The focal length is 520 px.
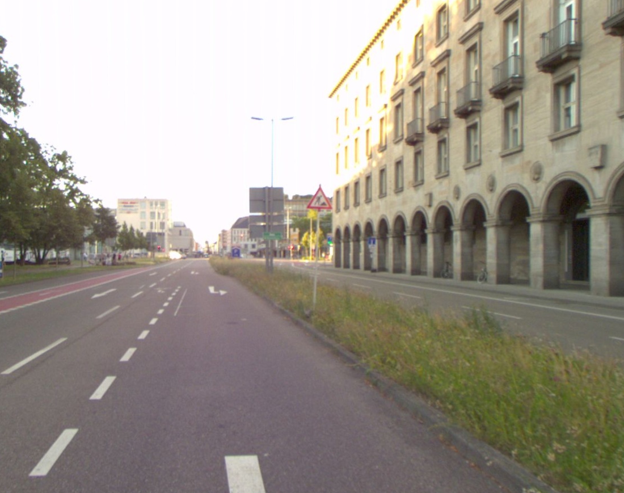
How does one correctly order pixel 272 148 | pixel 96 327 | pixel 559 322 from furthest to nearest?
pixel 272 148 → pixel 559 322 → pixel 96 327

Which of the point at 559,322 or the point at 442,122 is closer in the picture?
the point at 559,322

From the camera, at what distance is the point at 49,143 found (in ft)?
187

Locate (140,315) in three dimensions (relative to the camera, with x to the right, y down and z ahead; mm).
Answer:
(-4716, 1874, 13204)

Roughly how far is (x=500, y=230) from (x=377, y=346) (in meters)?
23.5

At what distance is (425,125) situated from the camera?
122ft

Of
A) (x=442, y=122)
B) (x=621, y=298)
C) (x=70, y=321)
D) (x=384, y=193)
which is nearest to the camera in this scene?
(x=70, y=321)

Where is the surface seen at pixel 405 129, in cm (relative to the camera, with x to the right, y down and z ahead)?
(615, -857, 4065)

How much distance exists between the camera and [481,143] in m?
30.2

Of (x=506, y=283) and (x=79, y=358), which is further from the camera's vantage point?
(x=506, y=283)

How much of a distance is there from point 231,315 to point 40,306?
709cm

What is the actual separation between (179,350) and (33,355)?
2.51 m

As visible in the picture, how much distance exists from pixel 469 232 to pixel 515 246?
3.22m

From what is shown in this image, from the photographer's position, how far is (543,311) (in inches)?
702

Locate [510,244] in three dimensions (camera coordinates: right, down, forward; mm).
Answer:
(11109, -46, 34152)

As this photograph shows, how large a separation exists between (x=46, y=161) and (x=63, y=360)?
2126 inches

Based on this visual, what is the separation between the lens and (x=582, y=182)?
75.3 ft

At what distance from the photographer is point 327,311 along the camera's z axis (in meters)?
10.6

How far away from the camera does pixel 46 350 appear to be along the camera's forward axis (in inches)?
330

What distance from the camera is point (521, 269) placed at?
33185 millimetres

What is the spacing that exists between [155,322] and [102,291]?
1110 centimetres

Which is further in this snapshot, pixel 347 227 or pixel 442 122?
pixel 347 227

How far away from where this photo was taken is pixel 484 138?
98.4 ft
